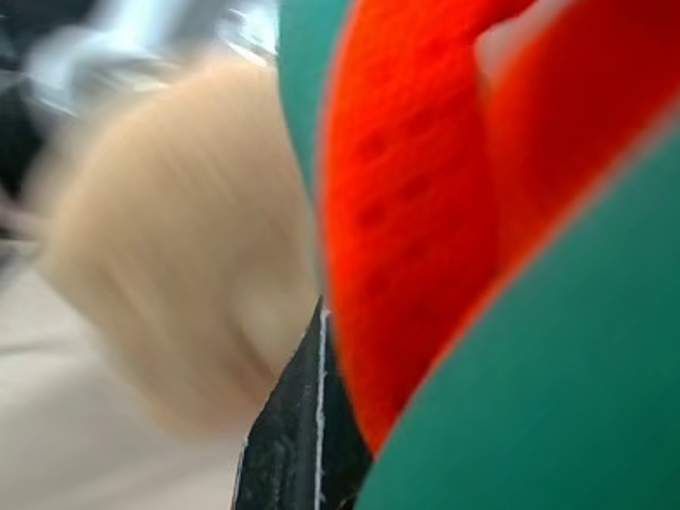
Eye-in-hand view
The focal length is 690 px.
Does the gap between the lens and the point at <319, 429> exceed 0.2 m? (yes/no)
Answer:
no
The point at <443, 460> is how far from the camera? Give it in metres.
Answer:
0.056 m, roughly.
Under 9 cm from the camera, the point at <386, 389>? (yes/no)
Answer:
yes
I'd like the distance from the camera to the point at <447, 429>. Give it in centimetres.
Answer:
About 5.6 cm from the camera.
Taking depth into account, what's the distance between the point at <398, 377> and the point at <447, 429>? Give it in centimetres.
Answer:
About 0.9 cm.
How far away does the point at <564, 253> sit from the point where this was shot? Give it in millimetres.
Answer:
About 56 mm.
